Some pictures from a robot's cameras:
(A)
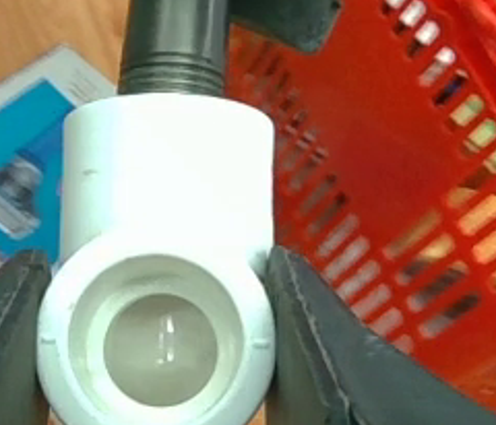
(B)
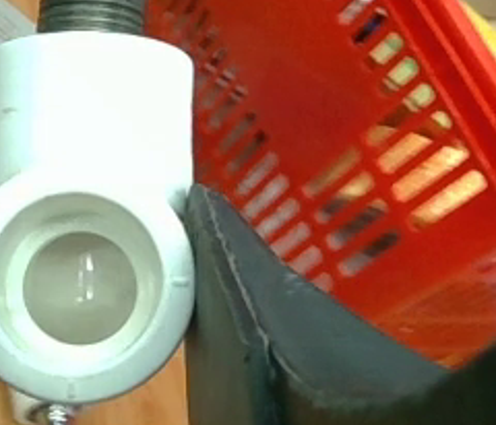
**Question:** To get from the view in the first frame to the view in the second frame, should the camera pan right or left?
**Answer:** right

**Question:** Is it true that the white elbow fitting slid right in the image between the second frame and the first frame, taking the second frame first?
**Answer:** yes

